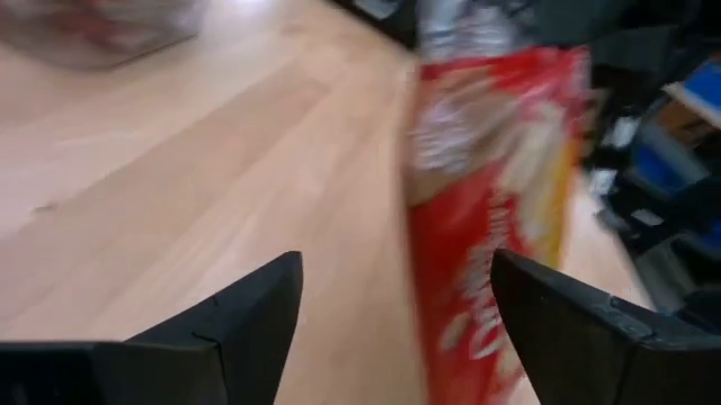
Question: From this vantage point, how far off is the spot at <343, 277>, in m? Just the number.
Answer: 0.207

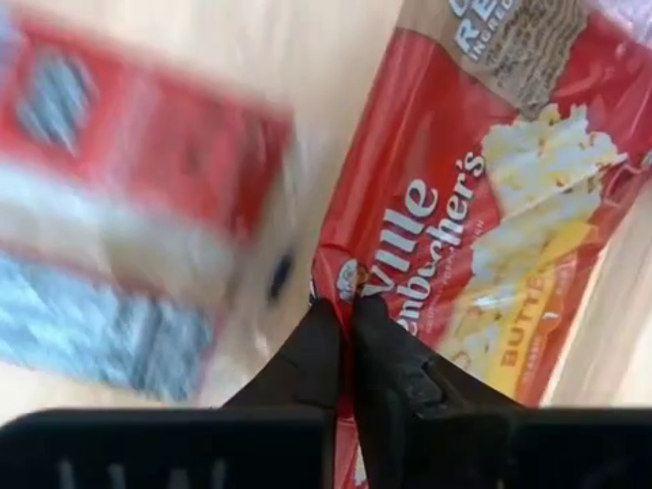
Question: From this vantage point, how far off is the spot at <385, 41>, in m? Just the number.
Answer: 0.147

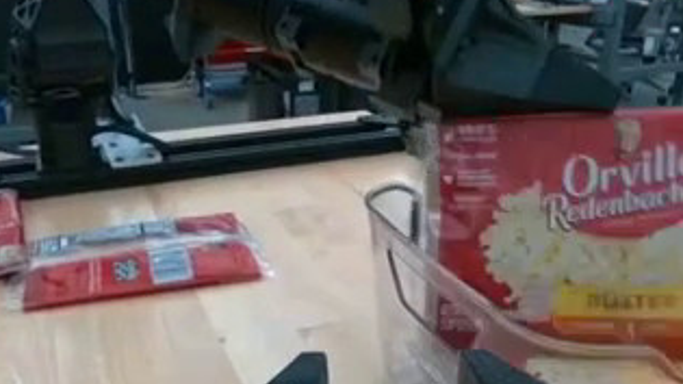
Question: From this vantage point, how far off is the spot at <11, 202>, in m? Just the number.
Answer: 0.575

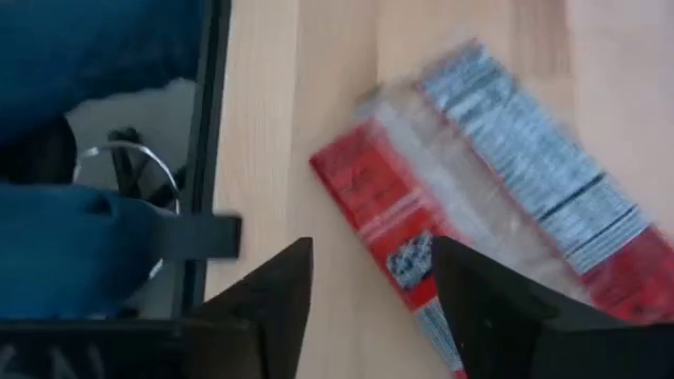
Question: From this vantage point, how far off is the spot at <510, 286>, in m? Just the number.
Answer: 0.070

